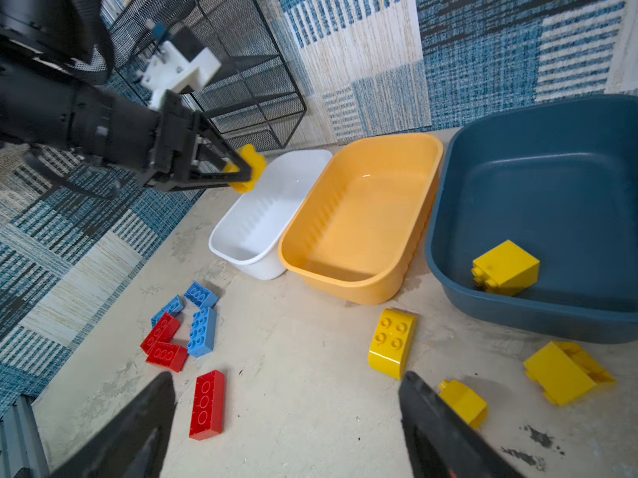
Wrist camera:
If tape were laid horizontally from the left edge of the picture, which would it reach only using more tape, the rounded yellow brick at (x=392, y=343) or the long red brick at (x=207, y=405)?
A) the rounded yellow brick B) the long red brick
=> A
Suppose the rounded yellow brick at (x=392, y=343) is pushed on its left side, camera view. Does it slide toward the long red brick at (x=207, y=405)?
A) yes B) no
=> B
